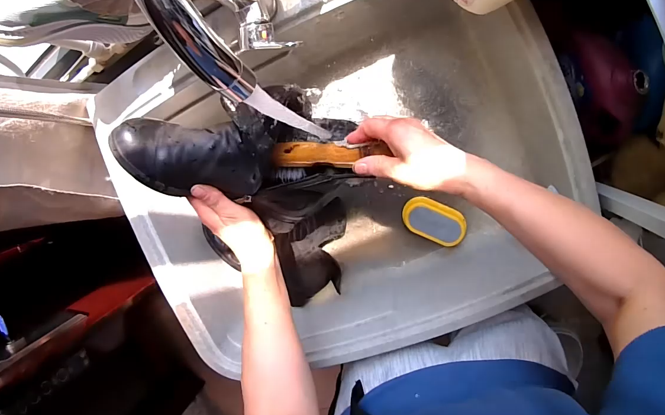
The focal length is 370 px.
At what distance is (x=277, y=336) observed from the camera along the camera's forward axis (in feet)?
1.300

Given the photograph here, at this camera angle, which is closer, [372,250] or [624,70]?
[624,70]

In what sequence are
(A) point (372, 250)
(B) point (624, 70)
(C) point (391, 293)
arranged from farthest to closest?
(A) point (372, 250) → (C) point (391, 293) → (B) point (624, 70)

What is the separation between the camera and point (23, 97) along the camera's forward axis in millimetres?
362

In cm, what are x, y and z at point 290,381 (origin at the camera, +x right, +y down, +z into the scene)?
(-4.5, 19.9, 38.1)

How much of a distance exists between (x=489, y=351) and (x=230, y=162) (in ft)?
1.431

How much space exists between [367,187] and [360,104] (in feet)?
0.495

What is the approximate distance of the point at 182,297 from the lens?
1.830ft

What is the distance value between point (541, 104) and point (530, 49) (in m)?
0.078

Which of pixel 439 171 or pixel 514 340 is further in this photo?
pixel 514 340

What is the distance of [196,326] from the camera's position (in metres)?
0.564

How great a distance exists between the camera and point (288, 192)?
391 millimetres

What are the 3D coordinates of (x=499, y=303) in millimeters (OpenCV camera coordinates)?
(241, 140, 473)

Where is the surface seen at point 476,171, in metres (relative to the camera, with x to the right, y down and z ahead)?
(0.136, -0.032, 0.325)

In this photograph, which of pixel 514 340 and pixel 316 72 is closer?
pixel 514 340

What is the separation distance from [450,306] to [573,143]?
0.290 metres

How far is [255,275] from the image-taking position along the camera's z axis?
0.409 m

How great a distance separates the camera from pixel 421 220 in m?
0.602

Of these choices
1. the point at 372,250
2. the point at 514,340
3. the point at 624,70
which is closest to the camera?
the point at 624,70

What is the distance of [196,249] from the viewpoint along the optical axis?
0.624m

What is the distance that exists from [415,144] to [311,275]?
361 millimetres

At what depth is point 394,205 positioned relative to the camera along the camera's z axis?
65.1 centimetres

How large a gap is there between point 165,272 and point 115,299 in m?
0.100
